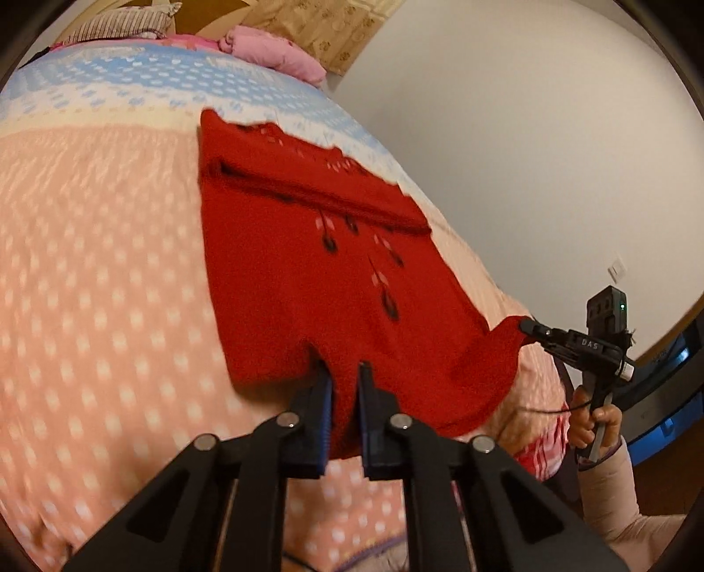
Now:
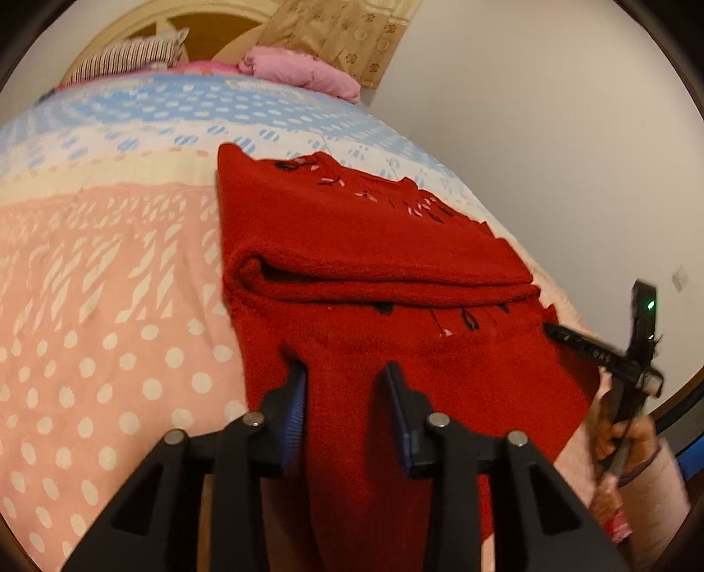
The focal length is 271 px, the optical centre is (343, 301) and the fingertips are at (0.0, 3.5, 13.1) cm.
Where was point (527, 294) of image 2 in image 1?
[417, 230]
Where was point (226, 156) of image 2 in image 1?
[206, 117]
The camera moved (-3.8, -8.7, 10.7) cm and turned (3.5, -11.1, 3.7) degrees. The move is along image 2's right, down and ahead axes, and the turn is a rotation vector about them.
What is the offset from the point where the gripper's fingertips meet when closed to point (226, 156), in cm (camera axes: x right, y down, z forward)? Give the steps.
In image 1: (206, 117)
Lens distortion: too large to triangulate
Depth ≈ 17.6 cm
Right of the camera ≈ -9.2 cm
Down from the camera ≈ -11.4 cm
Offset = (right, down, depth) - fingertips = (-9.2, -11.4, 17.6) - (0.0, 3.5, 13.1) = (-9.2, -14.9, 4.5) cm
Between the fingers? no
